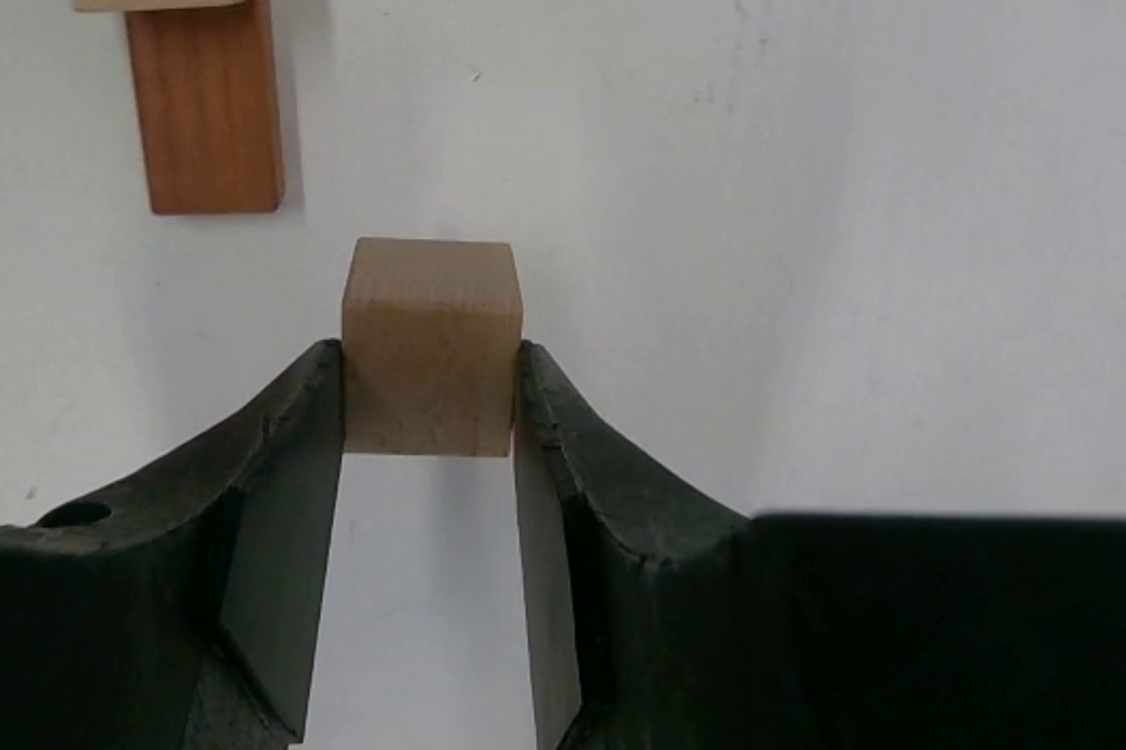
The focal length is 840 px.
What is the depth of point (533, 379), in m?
0.121
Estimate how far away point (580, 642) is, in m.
0.063
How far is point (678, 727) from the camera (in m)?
0.048
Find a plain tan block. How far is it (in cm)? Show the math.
Position in the image: (430, 304)
Edge pixels: (427, 454), (434, 243)
Size in pixels = √((434 − 427)² + (454 − 243)²) = 211 px
True size ≈ 3.8 cm
Depth = focal length × true size ÷ size in pixels = 840 × 3.8 ÷ 211 = 15.1 cm
